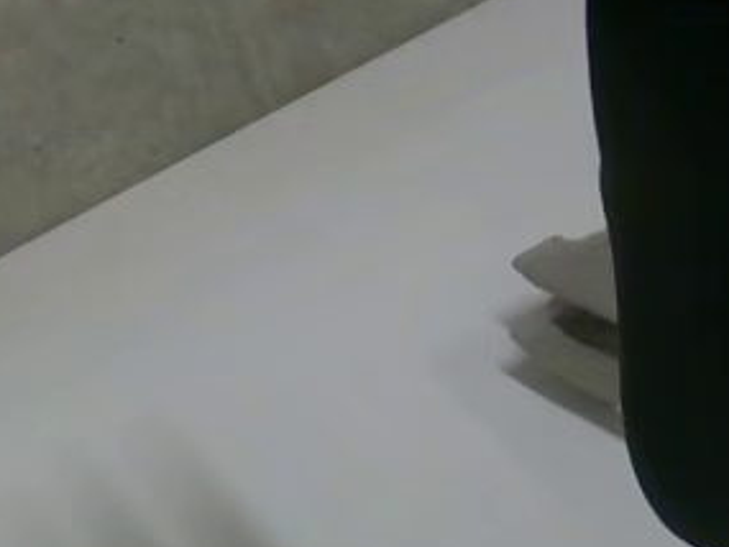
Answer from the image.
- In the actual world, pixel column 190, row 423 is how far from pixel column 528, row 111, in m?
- Just about 0.252 metres.
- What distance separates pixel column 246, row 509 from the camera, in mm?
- Pixel column 246, row 509 sits about 307 millimetres away.
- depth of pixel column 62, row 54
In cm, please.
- It's about 61.3 centimetres away.
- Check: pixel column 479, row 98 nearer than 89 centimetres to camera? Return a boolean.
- True
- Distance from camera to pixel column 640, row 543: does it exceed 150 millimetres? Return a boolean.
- True
